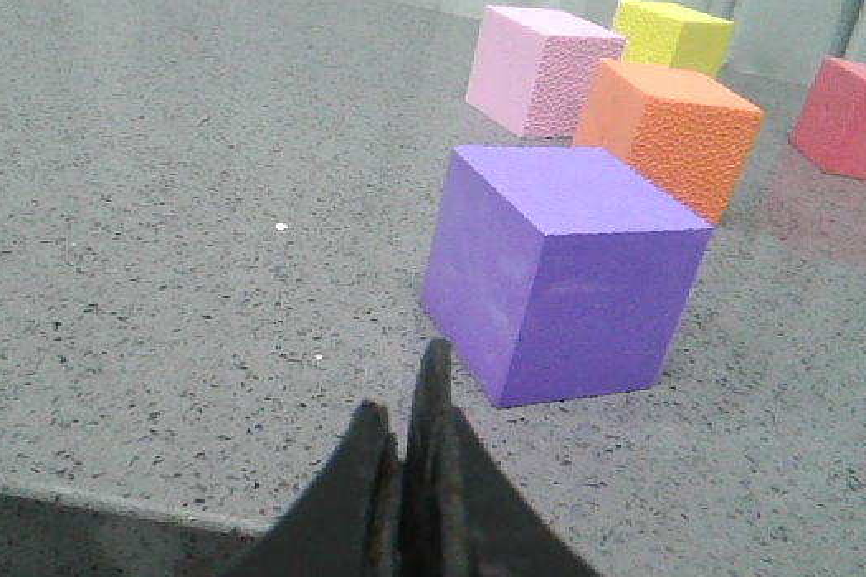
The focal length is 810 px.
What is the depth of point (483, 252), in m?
0.244
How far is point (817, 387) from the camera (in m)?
0.286
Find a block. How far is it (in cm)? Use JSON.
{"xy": [566, 258], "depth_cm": 22.2}
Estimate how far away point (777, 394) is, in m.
0.277
